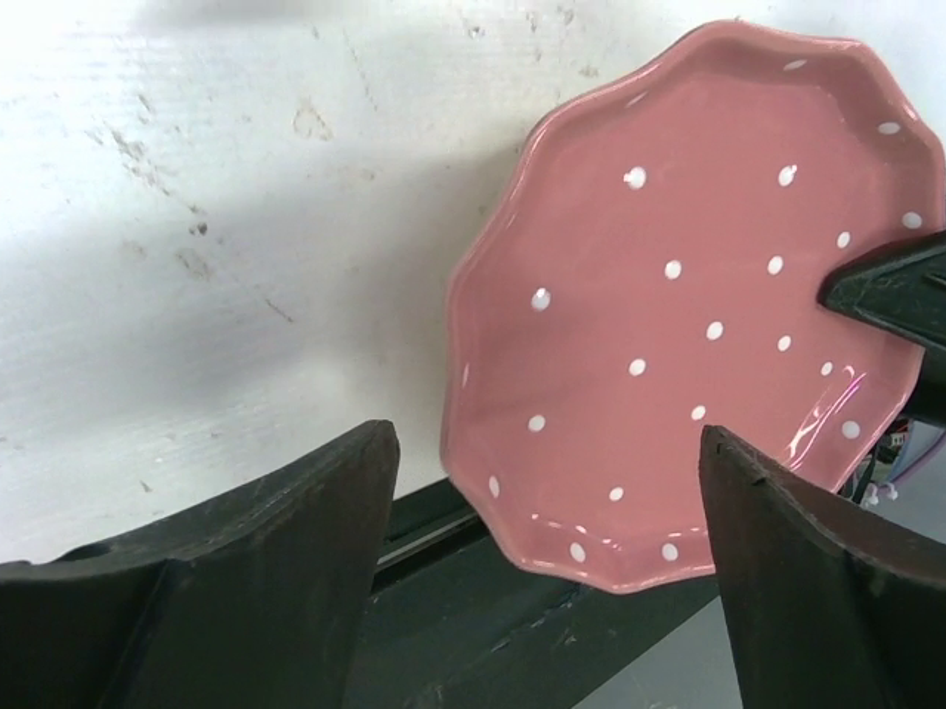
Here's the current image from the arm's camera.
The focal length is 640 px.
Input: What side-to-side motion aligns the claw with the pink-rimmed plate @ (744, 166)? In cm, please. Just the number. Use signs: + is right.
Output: 6.0
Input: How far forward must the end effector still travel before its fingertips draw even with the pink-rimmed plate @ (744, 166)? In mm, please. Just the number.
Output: 95
